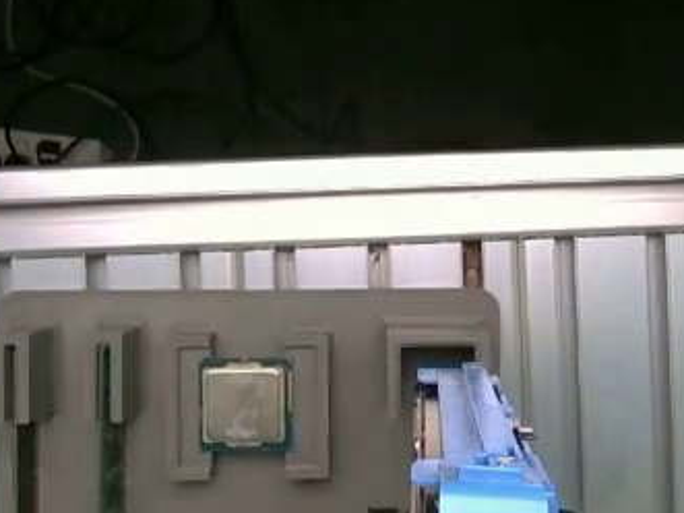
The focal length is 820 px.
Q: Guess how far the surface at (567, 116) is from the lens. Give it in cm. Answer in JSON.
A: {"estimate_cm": 116.5}
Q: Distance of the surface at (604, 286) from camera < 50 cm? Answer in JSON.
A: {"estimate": true}
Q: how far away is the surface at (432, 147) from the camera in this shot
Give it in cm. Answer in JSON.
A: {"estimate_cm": 118.0}
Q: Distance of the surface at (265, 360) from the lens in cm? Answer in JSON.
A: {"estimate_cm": 33.5}
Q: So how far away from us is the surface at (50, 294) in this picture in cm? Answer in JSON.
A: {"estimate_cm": 35.2}
